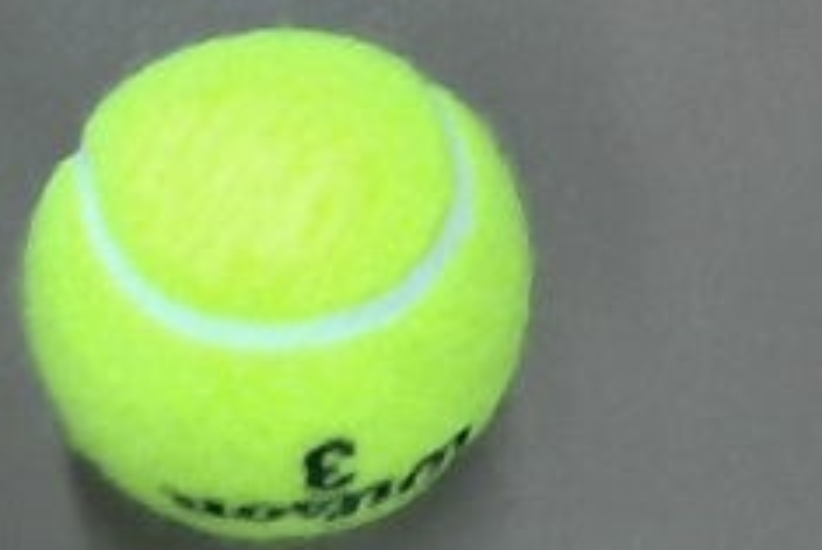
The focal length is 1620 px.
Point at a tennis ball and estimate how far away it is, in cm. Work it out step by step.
Position in the image: (274, 253)
Edge pixels: (137, 496), (419, 73)
Size in pixels = sqrt((419 - 137)**2 + (496 - 73)**2) = 508 px
True size ~ 6.5 cm
Depth = focal length * true size / size in pixels = 1620 * 6.5 / 508 = 20.7 cm
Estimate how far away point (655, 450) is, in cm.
25.6
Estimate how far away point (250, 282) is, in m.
0.20
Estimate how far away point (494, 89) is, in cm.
25.8
